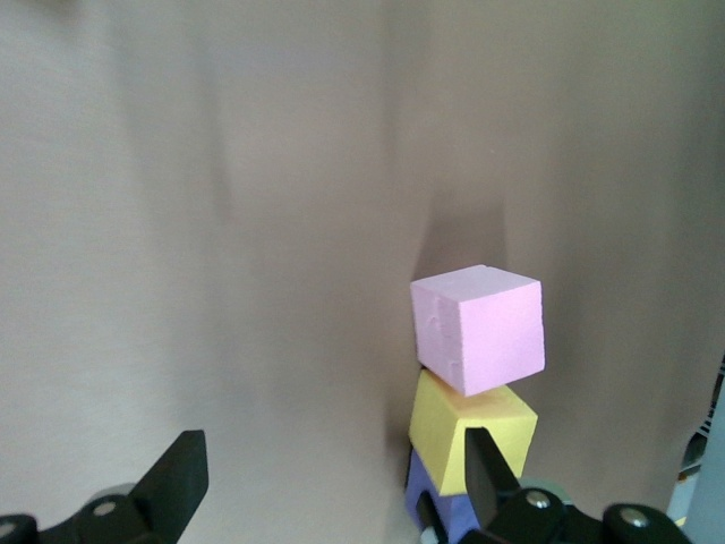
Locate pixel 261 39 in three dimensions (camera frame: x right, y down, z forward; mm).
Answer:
(-53, -118, 220)

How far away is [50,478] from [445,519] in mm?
244

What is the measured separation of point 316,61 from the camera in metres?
0.233

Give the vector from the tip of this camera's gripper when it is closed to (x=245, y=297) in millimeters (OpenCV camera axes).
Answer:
(-59, -46, 92)

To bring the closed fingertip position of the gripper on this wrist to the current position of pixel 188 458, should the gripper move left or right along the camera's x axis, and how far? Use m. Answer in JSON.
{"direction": "left", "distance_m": 0.043}

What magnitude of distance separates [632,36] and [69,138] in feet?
1.192

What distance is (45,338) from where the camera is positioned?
0.221 metres

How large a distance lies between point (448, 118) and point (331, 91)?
0.255 feet

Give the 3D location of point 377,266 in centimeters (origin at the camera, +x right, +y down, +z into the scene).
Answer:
(0.8, -0.4, 28.4)

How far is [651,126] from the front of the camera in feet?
1.133

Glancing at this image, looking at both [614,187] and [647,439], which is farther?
[647,439]

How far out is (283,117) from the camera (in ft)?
0.770

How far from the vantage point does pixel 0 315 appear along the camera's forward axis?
0.690 ft

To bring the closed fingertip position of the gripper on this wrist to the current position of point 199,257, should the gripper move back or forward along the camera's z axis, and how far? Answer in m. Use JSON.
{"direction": "forward", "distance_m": 0.075}

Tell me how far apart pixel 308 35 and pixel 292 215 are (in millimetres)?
95

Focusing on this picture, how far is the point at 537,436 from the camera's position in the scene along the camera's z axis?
40.4 centimetres

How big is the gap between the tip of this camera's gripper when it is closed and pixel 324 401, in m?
0.140

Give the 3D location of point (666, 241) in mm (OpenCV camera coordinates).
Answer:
(274, -29, 395)

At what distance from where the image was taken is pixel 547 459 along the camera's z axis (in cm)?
42.2

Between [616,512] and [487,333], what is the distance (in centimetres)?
15.7

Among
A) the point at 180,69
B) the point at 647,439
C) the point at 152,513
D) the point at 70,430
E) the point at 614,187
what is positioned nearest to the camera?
the point at 152,513

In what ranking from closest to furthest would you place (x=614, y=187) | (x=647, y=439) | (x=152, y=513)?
(x=152, y=513), (x=614, y=187), (x=647, y=439)

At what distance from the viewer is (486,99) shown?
280mm

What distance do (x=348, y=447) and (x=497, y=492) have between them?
0.734ft

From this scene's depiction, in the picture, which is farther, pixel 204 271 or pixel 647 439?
pixel 647 439

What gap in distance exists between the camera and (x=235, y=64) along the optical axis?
8.59 inches

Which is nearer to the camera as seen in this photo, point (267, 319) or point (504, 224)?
point (267, 319)
